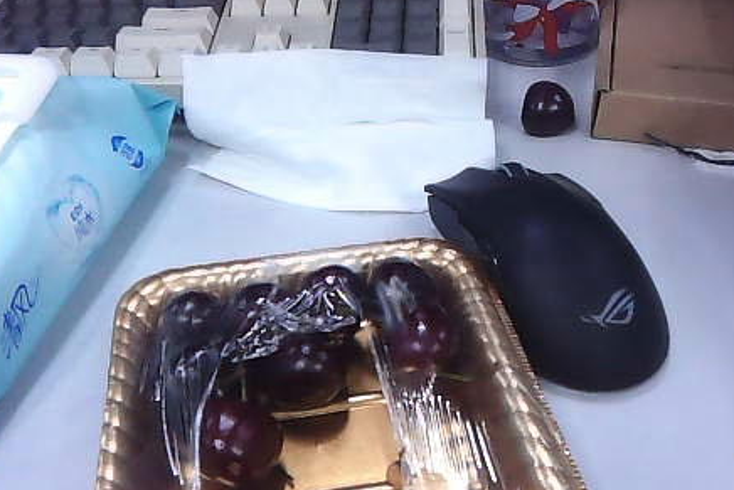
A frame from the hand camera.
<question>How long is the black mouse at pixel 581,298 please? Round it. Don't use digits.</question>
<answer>eleven centimetres</answer>
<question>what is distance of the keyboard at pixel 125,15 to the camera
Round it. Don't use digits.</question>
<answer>forty-three centimetres</answer>
